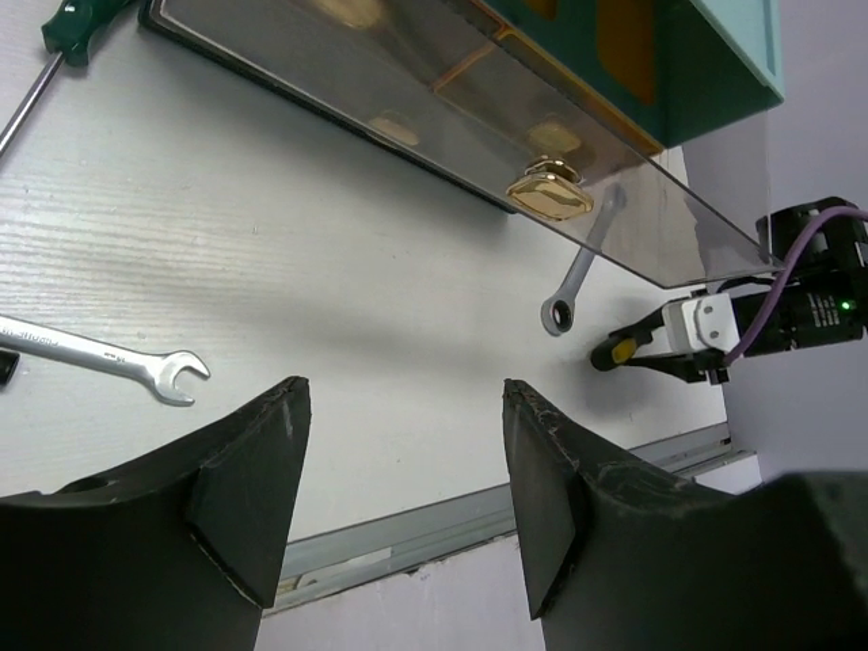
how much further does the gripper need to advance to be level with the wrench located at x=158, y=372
approx. 9 centimeters
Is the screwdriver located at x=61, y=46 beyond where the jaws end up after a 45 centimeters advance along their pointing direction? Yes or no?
no
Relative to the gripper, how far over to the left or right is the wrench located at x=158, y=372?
left: 15 centimeters
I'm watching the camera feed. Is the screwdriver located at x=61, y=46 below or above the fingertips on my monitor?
above
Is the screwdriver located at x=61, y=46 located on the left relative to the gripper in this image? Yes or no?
yes
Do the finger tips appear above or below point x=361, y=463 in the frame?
above
